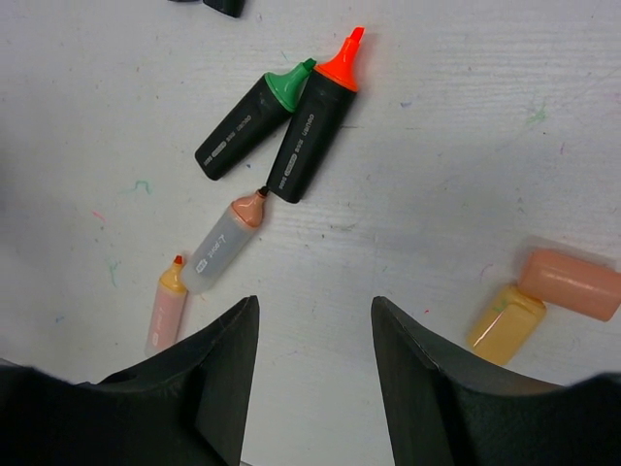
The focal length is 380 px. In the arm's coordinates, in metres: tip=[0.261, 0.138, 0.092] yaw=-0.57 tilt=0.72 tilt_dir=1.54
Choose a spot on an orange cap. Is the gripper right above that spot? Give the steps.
Orange cap: pixel (337, 70)
Where the gripper would land: (375, 234)
Gap right in the image ≈ -0.019 m
Gap up in the image ≈ 0.087 m
Image right, in the arm's axes = (cos(yaw), sin(yaw)) = (cos(-0.57), sin(-0.57)) = (0.842, -0.540)
Image up, in the arm's axes = (-sin(yaw), cos(yaw)) = (0.540, 0.842)
Move = gap right × image right + gap up × image up = -0.019 × (0.842, -0.540) + 0.087 × (0.540, 0.842) = (0.031, 0.084) m
Goal = tip + move = (0.261, 0.138) + (0.031, 0.084) = (0.292, 0.222) m
Distance to move = √(0.031² + 0.084²) = 0.090 m
Lined up (within 0.02 m)? 0.090 ≥ 0.02, so no
